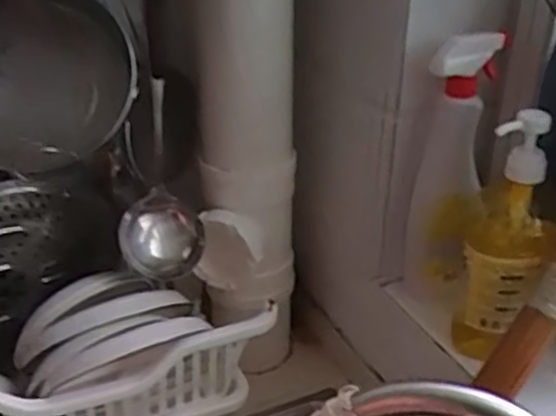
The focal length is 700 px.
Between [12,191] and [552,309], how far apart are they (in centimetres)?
54.7

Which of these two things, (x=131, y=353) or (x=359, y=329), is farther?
(x=359, y=329)

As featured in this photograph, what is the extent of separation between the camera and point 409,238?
0.809 meters

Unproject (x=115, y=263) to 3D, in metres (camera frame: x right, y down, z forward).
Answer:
(-0.207, 0.071, 0.896)

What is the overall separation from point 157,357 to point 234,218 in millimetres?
186

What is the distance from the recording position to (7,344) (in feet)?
2.779

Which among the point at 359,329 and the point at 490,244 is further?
the point at 359,329

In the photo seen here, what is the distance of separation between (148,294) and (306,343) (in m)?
0.301

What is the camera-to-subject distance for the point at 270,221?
0.873 meters

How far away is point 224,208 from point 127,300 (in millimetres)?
166

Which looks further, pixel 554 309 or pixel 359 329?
pixel 359 329

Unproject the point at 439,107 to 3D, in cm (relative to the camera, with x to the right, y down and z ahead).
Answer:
(16.5, -10.2, 70.8)

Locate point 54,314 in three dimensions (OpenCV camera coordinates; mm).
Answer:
(-249, 119, 784)

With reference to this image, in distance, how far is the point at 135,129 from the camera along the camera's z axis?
0.768 metres

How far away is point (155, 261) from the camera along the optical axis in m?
0.785

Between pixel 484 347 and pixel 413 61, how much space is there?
1.018 feet

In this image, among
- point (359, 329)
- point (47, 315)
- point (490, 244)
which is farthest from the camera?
point (359, 329)

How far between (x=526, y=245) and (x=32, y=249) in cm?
53.7

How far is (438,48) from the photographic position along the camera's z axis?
0.670 m

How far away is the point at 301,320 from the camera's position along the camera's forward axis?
0.996 meters

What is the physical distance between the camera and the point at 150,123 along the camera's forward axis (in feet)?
2.587

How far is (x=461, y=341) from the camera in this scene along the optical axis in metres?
0.752

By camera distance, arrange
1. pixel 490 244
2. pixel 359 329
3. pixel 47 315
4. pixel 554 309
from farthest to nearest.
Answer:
pixel 359 329
pixel 47 315
pixel 490 244
pixel 554 309
